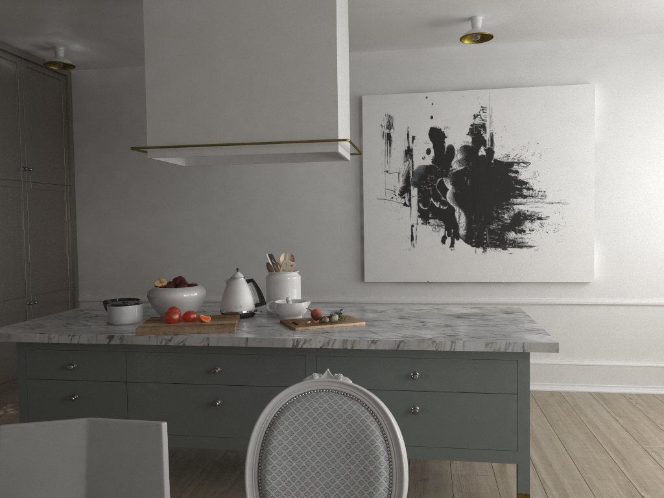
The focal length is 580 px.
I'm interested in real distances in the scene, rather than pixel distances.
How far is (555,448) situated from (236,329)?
69.6 inches

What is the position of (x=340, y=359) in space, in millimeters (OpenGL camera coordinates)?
(32, -442, -2300)

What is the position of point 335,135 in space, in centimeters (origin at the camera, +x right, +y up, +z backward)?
(2, 50, -254)

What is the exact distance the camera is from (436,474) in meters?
2.65

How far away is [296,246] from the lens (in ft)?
13.8

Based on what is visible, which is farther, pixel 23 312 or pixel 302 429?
pixel 23 312

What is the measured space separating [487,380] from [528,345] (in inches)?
9.0

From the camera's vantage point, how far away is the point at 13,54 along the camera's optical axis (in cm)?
384

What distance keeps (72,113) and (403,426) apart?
361cm

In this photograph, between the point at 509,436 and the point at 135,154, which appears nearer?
the point at 509,436

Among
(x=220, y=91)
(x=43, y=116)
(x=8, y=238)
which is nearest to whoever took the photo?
(x=220, y=91)

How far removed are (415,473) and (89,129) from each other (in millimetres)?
3469

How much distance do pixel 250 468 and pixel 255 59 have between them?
1881mm

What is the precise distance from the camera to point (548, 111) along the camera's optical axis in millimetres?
3853

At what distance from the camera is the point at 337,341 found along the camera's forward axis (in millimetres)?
2204

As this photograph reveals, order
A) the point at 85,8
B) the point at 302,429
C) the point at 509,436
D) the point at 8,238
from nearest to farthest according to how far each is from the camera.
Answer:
1. the point at 302,429
2. the point at 509,436
3. the point at 85,8
4. the point at 8,238

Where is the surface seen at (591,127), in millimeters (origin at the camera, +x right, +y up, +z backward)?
(1719, 807, -3816)

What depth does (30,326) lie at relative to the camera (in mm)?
2589

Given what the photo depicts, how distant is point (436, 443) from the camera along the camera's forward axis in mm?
2254

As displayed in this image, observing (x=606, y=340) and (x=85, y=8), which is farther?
(x=606, y=340)

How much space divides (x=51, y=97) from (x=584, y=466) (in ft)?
13.8

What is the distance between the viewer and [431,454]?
226 centimetres

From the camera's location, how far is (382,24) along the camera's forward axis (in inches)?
138
